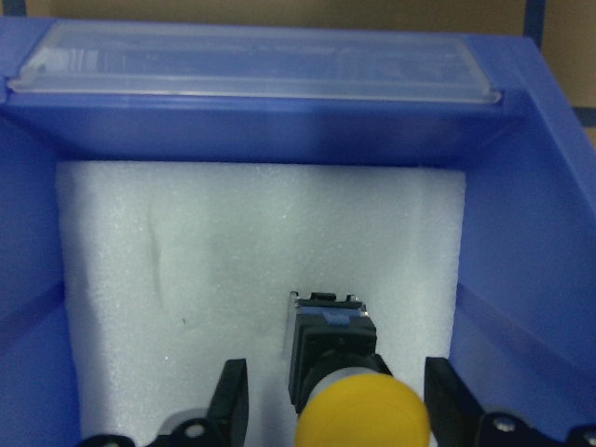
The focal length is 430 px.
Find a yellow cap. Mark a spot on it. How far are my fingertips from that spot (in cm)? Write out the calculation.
Where the fingertips would meet: at (334, 380), depth ≈ 16.0 cm
Yellow cap: at (365, 410), depth ≈ 12.0 cm
Forward = object depth − fingertip depth = 12.0 − 16.0 = -4.0 cm
Right of the fingertips ≈ 0.6 cm
Down from the fingertips ≈ -0.6 cm
Straight-line distance = √(forward² + right² + down²) = √((-4.0)² + 0.6² + (-0.6)²) = 4.1 cm
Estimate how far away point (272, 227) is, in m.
0.184
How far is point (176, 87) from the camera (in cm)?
13.9
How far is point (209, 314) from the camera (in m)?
0.188
